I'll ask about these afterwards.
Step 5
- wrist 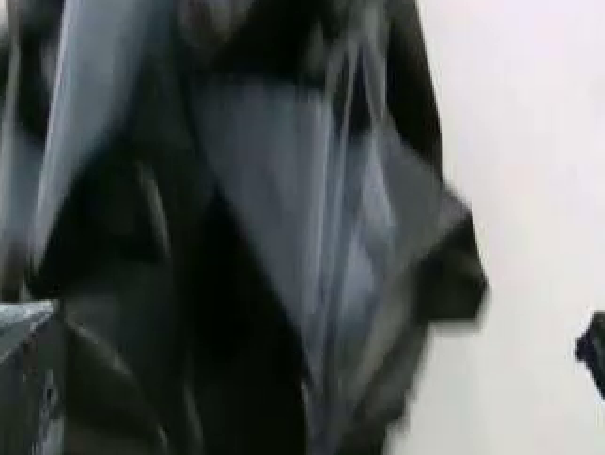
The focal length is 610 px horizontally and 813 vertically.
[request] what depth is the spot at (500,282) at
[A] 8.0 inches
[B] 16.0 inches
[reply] B
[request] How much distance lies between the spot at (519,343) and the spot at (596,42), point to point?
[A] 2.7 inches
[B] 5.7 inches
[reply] B
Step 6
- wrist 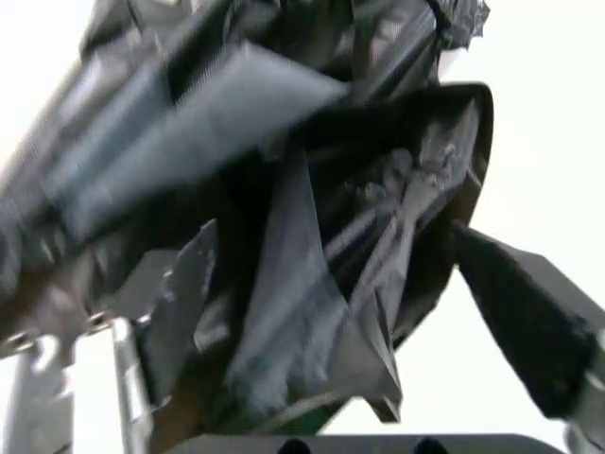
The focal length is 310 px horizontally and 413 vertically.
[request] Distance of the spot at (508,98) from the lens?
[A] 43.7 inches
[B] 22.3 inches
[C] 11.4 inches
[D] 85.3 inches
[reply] C
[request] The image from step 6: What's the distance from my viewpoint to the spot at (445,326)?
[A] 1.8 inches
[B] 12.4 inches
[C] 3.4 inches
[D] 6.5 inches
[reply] B
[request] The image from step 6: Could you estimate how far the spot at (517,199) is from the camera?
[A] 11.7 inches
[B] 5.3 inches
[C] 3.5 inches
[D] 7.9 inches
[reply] A
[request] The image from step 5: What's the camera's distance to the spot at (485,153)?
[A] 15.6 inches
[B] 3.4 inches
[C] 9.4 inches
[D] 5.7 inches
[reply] A
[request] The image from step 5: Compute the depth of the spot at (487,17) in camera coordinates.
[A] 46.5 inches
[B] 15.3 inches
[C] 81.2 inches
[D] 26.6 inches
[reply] B
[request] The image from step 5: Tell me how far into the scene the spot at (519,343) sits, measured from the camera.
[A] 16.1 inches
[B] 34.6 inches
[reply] A
